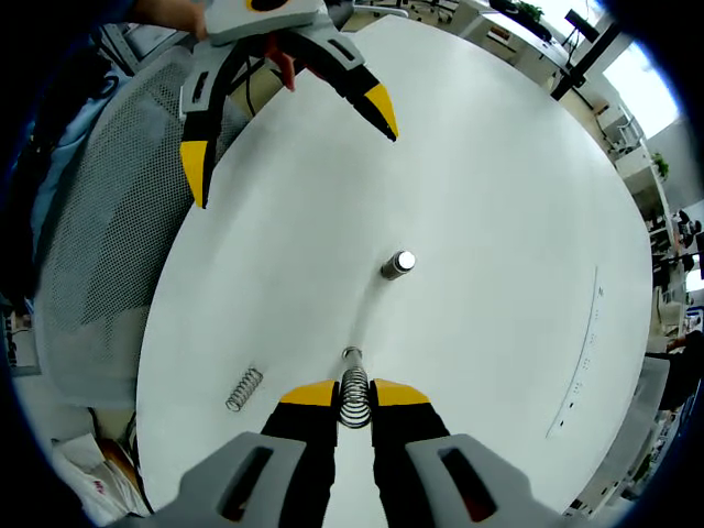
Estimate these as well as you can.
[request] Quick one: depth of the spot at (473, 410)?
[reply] 19.6 centimetres.
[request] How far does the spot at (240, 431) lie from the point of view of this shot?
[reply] 17.8 centimetres.
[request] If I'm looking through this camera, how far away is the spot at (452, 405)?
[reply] 19.6 centimetres.
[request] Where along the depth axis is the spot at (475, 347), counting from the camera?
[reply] 20.5 centimetres.
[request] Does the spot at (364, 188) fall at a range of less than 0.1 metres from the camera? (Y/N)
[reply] N.
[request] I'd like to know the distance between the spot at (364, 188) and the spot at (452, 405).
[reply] 23.8 centimetres.
